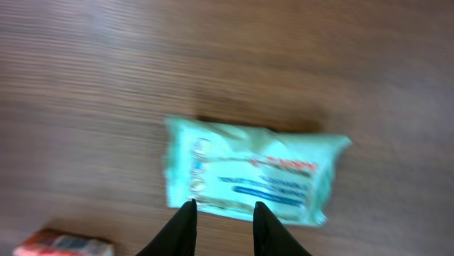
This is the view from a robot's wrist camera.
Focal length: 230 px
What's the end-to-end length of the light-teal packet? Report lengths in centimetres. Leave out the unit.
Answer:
11.8
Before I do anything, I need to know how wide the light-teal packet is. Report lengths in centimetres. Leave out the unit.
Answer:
7.1
